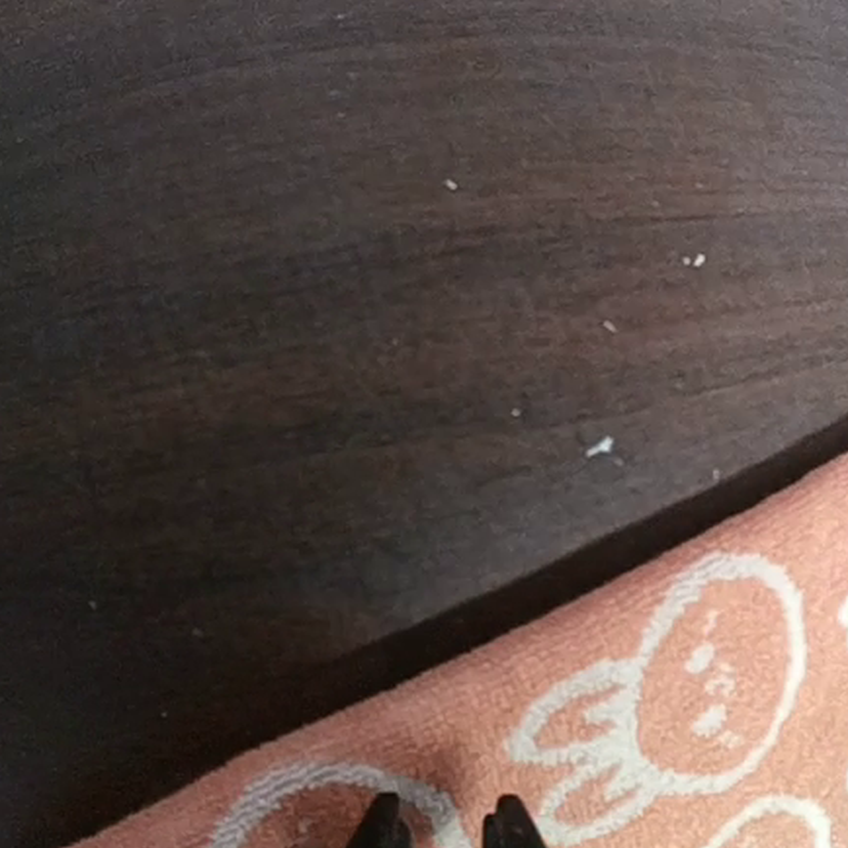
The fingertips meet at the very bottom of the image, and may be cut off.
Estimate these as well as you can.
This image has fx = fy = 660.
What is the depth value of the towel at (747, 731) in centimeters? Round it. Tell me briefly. The towel sits about 12 centimeters away.
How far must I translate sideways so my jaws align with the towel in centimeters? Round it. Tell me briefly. Around 6 centimeters right.
